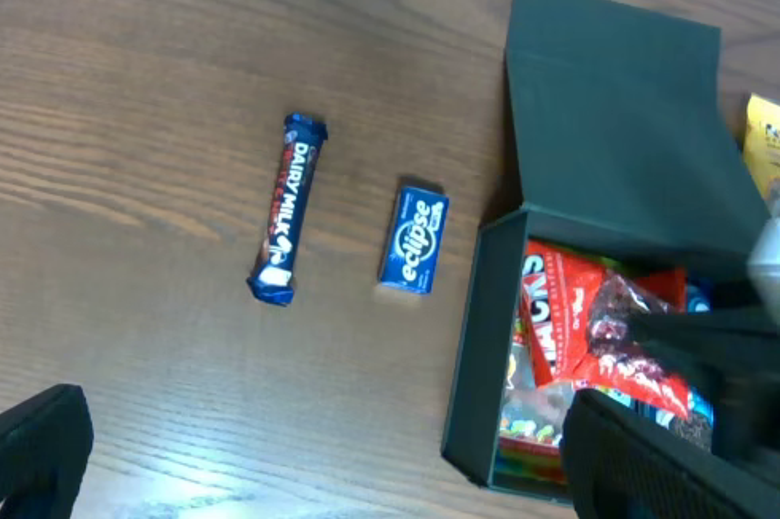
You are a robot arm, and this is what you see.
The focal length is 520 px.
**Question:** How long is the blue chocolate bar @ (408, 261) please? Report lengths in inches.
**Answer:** 3.0

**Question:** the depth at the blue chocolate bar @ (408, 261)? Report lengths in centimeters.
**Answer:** 39.1

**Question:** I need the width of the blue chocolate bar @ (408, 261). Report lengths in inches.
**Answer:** 1.5

